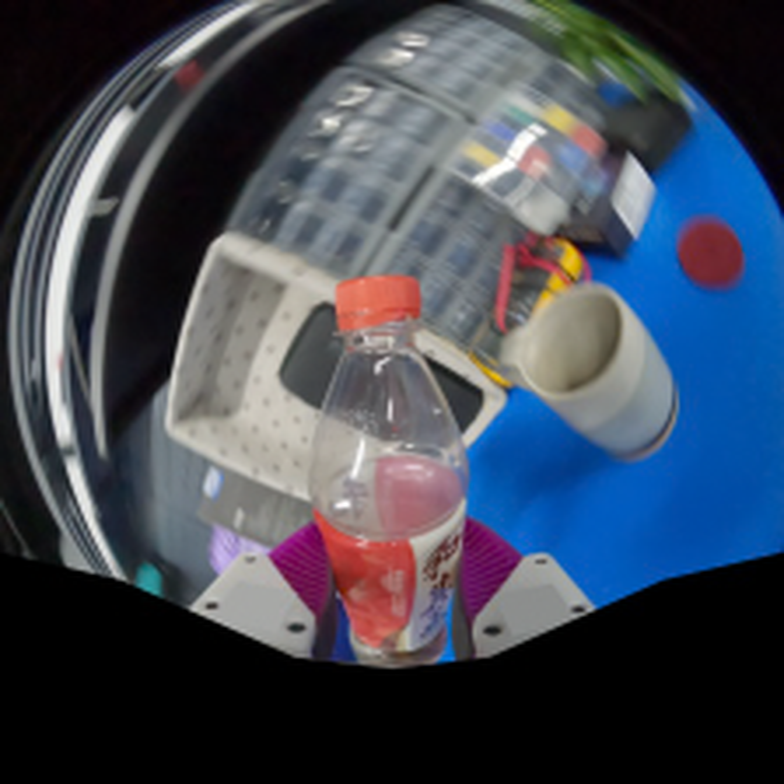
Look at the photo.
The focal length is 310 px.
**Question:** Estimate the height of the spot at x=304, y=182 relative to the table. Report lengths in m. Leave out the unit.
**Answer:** 0.320

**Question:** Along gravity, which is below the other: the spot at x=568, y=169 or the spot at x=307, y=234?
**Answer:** spot at x=568, y=169

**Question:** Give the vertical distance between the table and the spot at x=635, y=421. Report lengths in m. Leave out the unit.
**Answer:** 0.055

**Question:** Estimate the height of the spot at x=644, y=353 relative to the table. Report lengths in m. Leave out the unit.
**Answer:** 0.082

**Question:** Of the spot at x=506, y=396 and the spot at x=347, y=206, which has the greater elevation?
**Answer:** spot at x=347, y=206

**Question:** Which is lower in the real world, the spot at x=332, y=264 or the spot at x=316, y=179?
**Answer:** spot at x=332, y=264

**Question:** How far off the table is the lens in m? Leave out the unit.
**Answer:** 0.218

